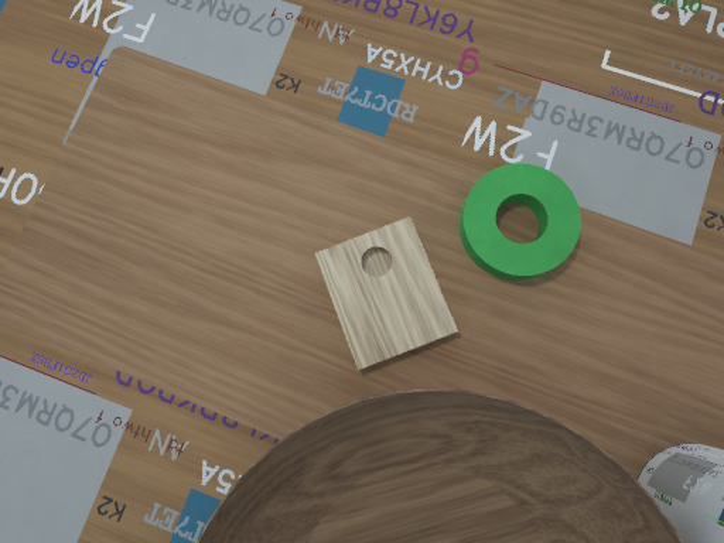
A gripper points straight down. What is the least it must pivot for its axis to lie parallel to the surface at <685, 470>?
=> Roughly 0 degrees
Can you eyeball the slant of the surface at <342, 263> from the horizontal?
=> Roughly 0 degrees
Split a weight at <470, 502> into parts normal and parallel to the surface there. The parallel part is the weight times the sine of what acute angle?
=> Roughly 0 degrees
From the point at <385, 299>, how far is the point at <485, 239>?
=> Roughly 0.072 m
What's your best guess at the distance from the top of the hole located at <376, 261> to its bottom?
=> Roughly 0.010 m
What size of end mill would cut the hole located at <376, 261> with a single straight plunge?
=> Roughly 0.020 m
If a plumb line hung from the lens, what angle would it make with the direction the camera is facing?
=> Roughly 10 degrees
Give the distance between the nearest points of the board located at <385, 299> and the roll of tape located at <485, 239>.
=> Roughly 0.026 m
